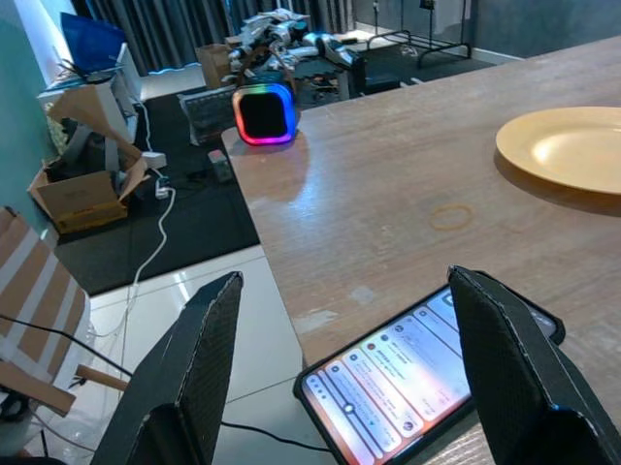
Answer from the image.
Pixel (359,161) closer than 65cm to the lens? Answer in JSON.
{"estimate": true}
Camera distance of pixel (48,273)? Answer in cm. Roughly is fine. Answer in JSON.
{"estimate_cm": 71}
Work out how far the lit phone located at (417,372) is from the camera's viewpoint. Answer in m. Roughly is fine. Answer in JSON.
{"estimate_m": 0.22}
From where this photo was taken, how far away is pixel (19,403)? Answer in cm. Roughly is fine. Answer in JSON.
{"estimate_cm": 56}
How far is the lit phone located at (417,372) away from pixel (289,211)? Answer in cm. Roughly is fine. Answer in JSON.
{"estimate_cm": 23}
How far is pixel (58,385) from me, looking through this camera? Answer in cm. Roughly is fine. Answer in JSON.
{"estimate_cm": 63}
